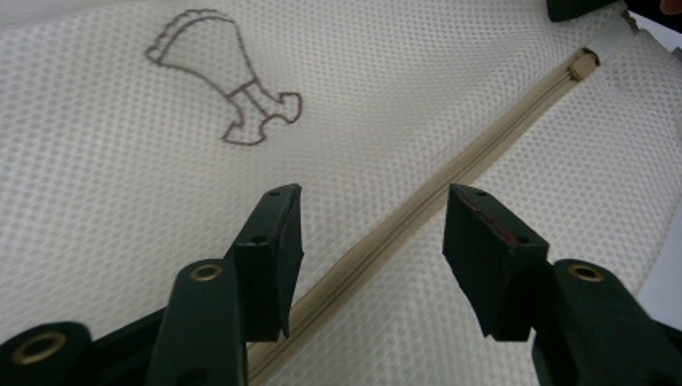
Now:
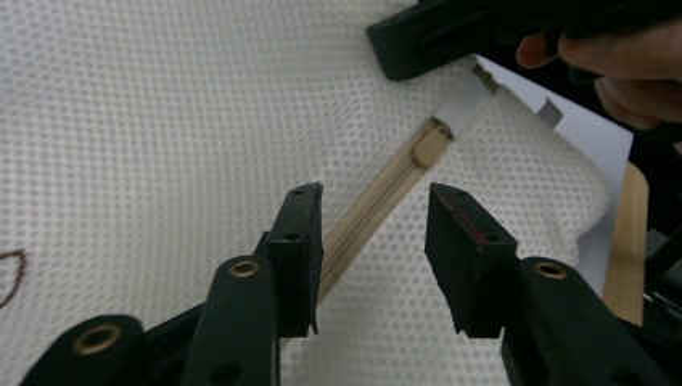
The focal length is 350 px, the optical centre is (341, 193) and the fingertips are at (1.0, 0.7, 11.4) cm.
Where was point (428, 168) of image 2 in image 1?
[581, 80]
